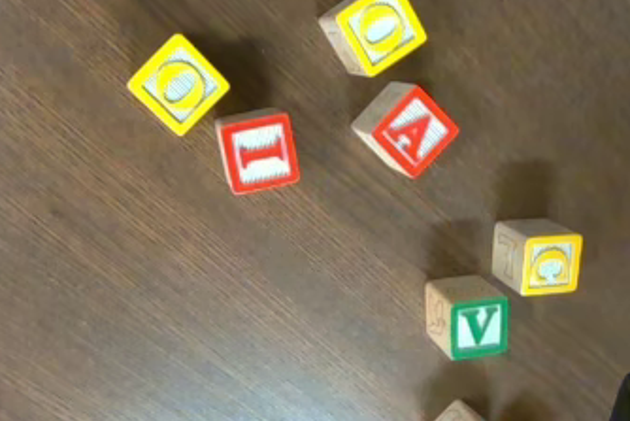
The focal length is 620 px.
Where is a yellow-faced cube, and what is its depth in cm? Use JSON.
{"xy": [180, 85], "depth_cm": 24.8}
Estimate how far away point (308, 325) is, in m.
0.317
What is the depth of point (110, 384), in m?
0.308
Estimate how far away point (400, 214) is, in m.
0.310
